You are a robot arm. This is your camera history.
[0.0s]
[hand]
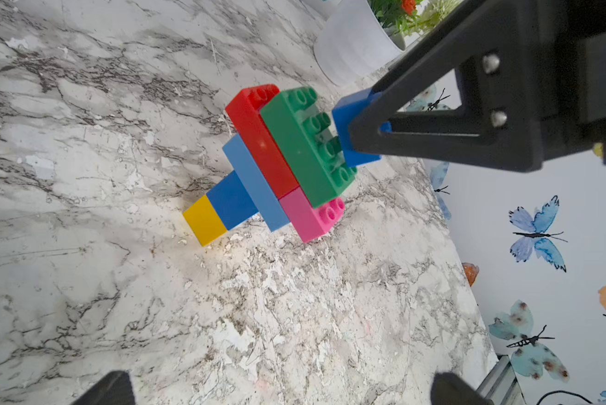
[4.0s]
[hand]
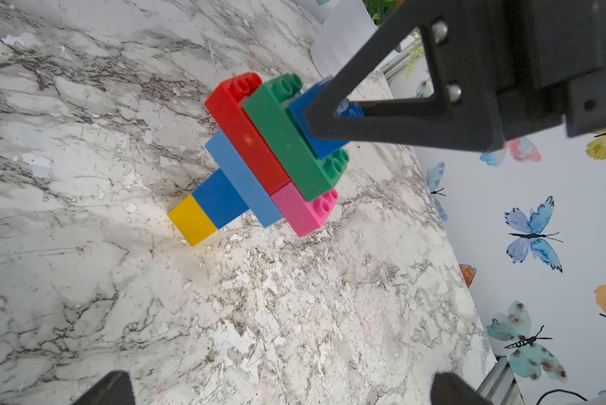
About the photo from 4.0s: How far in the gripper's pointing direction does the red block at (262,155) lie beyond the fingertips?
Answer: 10.5 cm forward.
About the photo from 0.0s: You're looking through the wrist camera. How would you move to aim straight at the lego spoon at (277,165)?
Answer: I'd say 0.0 cm to the left and 2.9 cm up.
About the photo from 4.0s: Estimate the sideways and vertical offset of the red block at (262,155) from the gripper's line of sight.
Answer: Go 0.8 cm to the left and 3.4 cm up.
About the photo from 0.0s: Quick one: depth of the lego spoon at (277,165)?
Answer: I'd say 17.3 cm.
